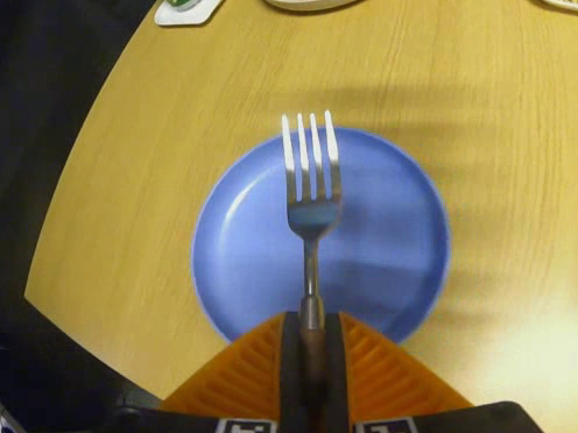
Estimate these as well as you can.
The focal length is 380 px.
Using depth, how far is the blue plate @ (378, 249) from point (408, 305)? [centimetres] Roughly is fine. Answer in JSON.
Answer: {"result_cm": 5}
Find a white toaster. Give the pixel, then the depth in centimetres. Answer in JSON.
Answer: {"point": null, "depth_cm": null}
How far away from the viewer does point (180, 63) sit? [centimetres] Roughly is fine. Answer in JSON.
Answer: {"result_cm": 46}
